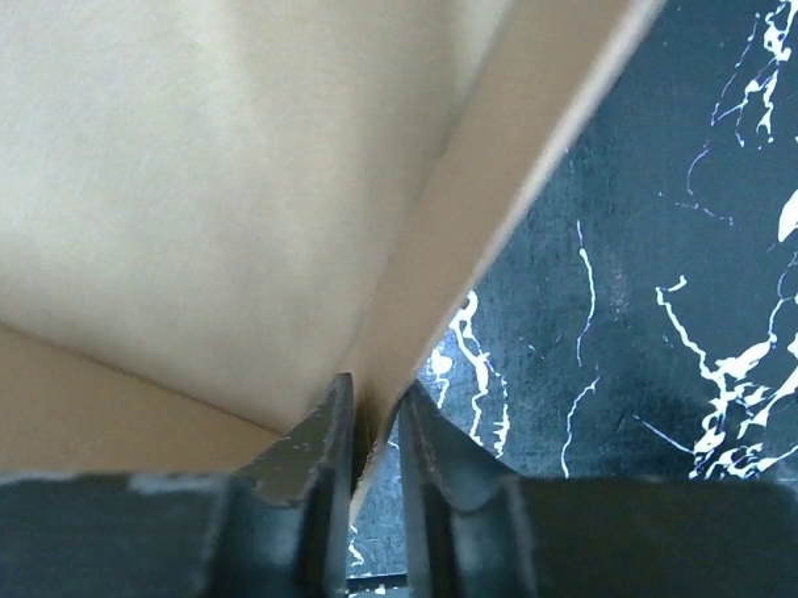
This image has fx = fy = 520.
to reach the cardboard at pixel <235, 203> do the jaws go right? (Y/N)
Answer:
N.
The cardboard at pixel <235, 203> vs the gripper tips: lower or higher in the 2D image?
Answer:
Higher.
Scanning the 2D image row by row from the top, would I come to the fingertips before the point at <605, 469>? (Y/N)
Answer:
Y.
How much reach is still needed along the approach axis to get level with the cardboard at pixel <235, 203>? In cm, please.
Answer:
About 5.4 centimeters.
